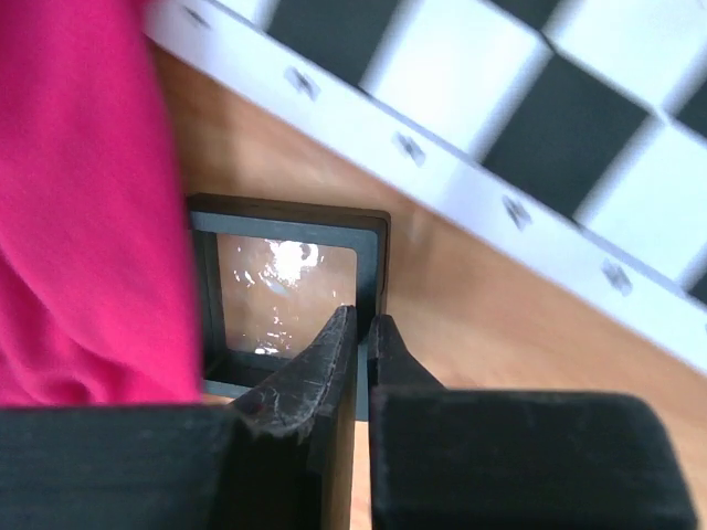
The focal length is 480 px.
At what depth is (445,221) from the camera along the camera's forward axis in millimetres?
149

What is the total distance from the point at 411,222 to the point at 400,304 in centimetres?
3.0

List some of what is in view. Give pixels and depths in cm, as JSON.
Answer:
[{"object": "garment", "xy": [42, 221], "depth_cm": 13.9}]

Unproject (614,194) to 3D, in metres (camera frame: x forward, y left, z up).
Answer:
(0.132, -0.076, 0.020)

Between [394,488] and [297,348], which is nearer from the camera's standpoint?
[394,488]

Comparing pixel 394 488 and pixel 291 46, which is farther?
pixel 291 46

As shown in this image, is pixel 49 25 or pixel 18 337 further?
pixel 18 337

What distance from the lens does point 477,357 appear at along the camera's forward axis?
0.164 meters

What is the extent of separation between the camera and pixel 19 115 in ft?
0.428

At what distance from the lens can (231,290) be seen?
177mm

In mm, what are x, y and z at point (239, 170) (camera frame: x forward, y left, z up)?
(159, 37, 31)

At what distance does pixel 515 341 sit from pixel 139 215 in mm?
125

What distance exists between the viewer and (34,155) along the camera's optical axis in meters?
0.133

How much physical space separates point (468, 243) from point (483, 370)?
48mm

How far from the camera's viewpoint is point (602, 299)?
0.473 feet

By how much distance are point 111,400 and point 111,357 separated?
0.076 feet

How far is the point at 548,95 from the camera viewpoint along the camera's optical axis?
0.127m

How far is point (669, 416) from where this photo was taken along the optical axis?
0.509ft
